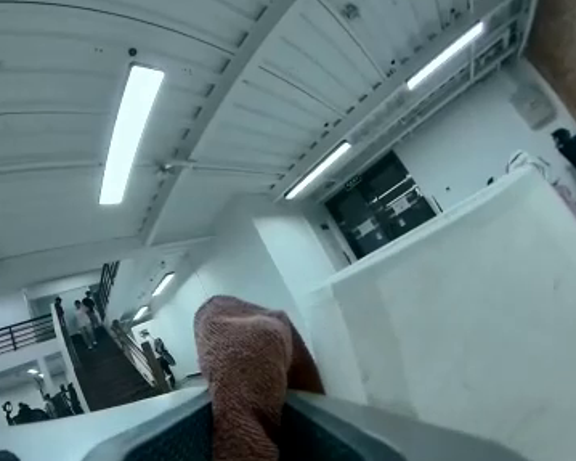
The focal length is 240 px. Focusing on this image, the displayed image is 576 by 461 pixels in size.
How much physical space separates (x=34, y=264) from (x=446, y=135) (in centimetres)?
633.5

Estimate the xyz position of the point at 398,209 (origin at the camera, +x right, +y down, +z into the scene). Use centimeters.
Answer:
(207.2, -42.1, 449.5)

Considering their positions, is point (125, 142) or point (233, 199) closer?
point (125, 142)

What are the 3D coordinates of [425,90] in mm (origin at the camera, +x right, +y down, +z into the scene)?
(2085, -2112, 3309)

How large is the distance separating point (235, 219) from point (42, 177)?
2534 mm

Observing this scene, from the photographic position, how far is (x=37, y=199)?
1.542 meters

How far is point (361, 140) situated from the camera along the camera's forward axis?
3.945 meters

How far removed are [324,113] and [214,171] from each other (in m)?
1.546

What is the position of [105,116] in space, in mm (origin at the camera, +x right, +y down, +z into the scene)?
(-1324, -919, 1468)

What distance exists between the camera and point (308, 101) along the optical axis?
267.1 cm

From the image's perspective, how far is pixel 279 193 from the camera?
396.7 centimetres

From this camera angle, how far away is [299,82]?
7.685 ft

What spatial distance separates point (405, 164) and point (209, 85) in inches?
146.76

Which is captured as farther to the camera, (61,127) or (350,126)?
(350,126)

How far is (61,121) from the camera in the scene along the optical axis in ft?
4.097

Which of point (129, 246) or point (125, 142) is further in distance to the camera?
point (129, 246)

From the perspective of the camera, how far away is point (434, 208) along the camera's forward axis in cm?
416.3

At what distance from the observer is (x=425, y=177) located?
13.723 feet

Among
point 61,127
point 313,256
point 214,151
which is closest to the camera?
point 61,127

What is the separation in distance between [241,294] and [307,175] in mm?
2047

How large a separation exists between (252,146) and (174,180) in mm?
1035

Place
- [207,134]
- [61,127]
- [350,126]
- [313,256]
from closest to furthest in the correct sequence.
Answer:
[61,127]
[207,134]
[350,126]
[313,256]

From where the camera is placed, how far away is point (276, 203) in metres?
4.101
